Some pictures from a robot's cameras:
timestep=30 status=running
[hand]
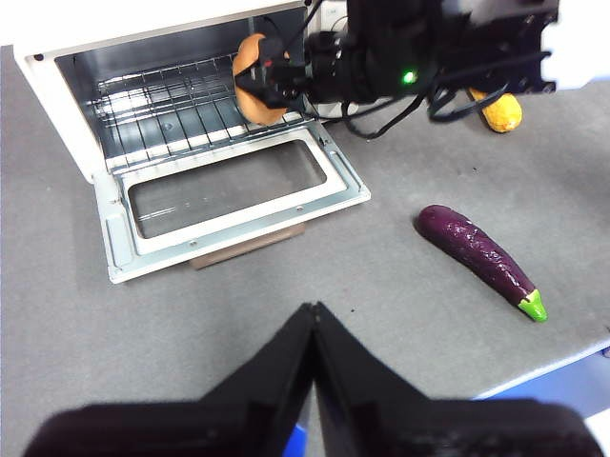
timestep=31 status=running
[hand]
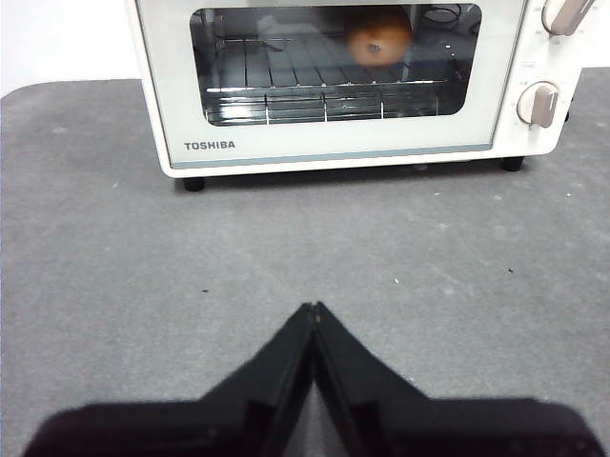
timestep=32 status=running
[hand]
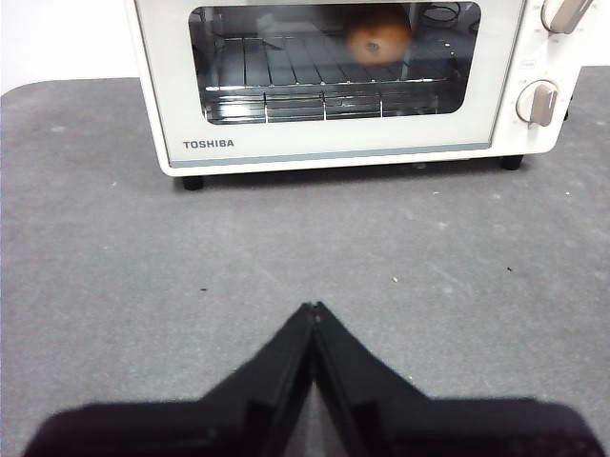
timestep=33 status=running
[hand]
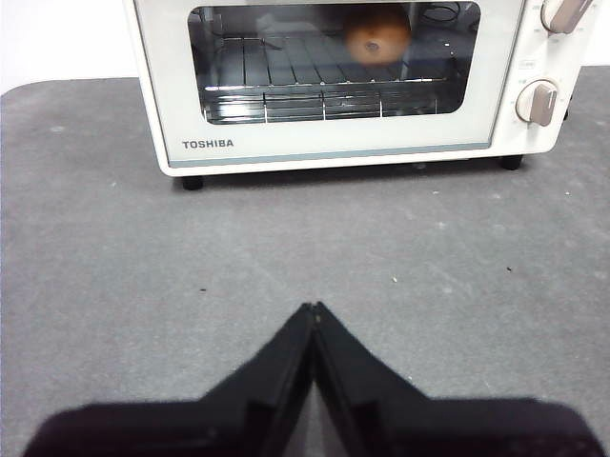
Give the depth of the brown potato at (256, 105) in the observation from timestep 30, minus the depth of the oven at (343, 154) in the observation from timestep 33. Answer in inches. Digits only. 4.2
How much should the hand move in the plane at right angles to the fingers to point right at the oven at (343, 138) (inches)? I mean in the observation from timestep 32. right 1.1, up 0.5
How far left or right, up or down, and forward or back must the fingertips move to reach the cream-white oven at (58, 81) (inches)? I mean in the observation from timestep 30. left 9.4, up 2.3, forward 12.8
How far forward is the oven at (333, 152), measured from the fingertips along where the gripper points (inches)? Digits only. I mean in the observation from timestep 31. 11.1
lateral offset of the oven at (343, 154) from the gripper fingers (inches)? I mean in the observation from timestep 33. right 1.1
